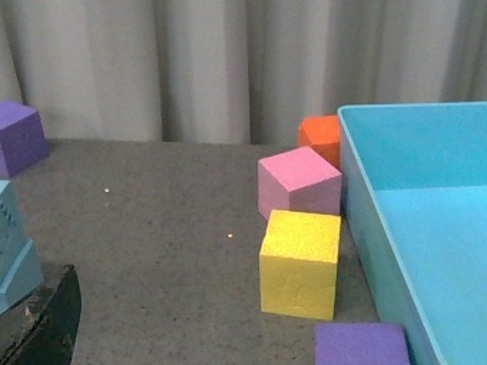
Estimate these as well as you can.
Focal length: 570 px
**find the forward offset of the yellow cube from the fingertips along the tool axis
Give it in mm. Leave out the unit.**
254

